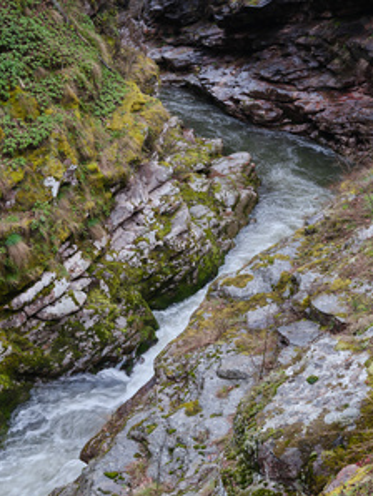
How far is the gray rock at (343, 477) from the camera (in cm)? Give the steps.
Edges: (323, 494), (357, 464)
True size ≈ 29.4 cm
Size in pixels = sqrt((357 - 323)^2 + (494 - 464)^2) = 45 px
Focal length ≈ 420 px
Depth = focal length * true size / size in pixels = 420 * 29.4 / 45 = 274.4 cm
